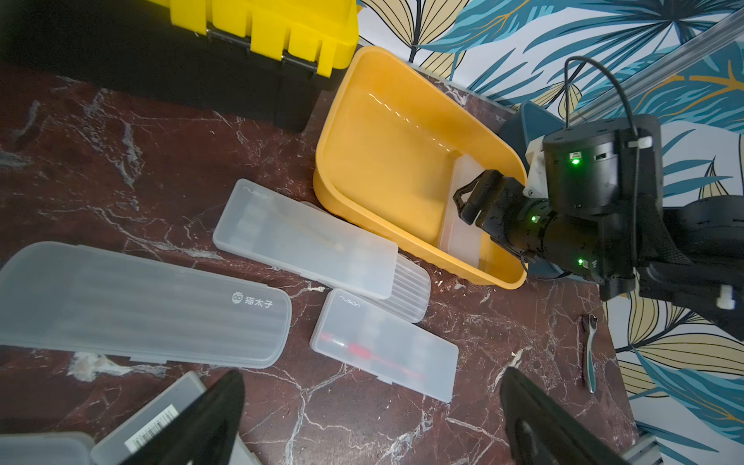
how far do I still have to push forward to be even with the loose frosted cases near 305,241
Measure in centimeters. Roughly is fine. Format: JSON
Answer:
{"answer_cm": 18}
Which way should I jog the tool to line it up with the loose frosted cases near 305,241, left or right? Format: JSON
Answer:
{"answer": "left"}
